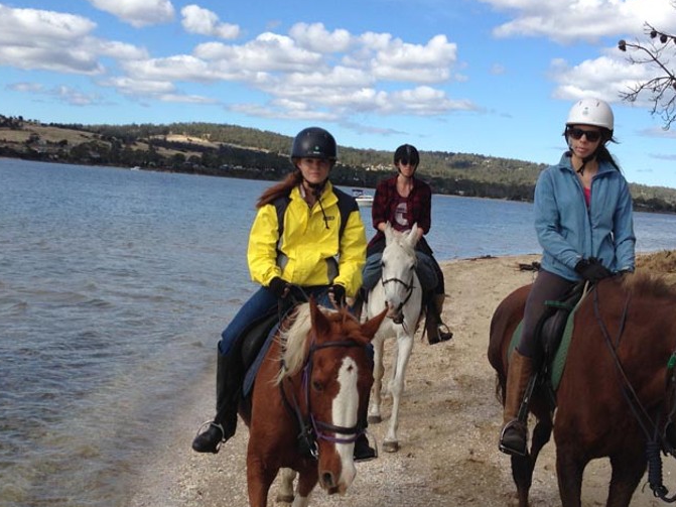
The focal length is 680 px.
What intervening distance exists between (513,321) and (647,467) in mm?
1483

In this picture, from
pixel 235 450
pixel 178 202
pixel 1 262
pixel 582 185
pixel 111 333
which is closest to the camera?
pixel 582 185

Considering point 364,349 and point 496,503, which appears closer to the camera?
point 364,349

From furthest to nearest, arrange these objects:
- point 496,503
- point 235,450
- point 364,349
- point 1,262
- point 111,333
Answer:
point 1,262, point 111,333, point 235,450, point 496,503, point 364,349

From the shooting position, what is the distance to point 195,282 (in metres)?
20.3

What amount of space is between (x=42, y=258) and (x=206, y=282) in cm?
559

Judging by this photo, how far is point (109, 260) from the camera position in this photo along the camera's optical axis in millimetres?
23018

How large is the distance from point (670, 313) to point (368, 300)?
453 centimetres

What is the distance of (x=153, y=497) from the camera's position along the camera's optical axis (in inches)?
246

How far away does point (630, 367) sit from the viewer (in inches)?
146

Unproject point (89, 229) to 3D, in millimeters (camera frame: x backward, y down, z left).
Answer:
(-33234, -1146, 11943)

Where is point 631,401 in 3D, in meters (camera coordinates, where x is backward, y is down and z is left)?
(-3.69, 0.82, -1.62)

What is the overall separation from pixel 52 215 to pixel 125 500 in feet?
117

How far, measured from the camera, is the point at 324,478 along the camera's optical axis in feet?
11.2

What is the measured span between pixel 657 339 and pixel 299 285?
7.54ft

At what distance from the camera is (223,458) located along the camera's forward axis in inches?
277

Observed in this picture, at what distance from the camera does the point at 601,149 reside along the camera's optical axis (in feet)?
15.4

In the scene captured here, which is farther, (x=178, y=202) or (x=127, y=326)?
(x=178, y=202)

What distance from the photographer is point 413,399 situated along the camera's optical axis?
29.2 ft

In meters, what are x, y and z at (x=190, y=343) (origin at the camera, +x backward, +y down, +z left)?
(-12.92, 1.70, 2.77)

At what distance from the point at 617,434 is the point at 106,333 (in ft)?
35.5

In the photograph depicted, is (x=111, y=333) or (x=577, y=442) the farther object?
(x=111, y=333)

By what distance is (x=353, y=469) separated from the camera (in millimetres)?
3395
